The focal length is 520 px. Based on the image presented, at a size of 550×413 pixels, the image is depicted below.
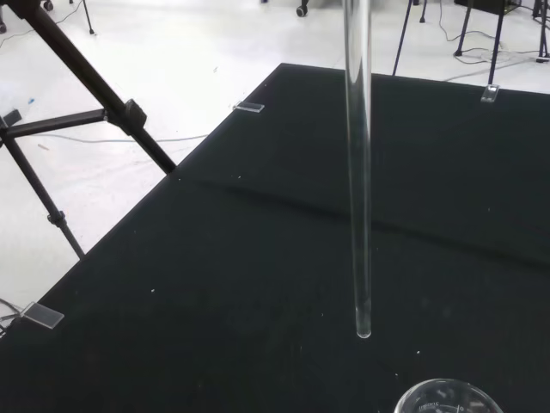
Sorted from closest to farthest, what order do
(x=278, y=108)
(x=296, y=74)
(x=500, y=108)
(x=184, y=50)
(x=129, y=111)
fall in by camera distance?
(x=129, y=111)
(x=500, y=108)
(x=278, y=108)
(x=296, y=74)
(x=184, y=50)

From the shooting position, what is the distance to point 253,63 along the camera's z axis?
92.16 inches

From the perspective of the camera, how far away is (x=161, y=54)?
98.78 inches

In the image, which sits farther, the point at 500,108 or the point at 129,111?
the point at 500,108

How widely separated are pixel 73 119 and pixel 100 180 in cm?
119.3

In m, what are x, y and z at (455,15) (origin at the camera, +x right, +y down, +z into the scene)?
(0.846, -0.909, 2.514)

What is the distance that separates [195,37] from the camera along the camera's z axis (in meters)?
2.616

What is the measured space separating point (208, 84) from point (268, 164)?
5.413ft

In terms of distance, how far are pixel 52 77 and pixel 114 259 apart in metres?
2.158

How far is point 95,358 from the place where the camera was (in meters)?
0.483

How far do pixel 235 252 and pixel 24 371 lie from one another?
227 millimetres

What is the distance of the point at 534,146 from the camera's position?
0.651m

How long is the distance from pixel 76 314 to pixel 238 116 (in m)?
0.379

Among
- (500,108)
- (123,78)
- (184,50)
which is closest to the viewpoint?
(500,108)

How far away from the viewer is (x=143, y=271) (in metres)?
0.561

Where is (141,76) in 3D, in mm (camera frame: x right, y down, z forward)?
(-608, -587, 2358)

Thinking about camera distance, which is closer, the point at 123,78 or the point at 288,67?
the point at 288,67

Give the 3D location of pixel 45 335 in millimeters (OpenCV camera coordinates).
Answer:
(-223, 123, 510)

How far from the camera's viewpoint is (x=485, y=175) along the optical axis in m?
0.619

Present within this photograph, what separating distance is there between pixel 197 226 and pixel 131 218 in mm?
86

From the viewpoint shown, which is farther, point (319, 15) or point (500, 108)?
point (319, 15)

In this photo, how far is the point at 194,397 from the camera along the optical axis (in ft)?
1.455

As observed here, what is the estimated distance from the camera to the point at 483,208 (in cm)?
57.8
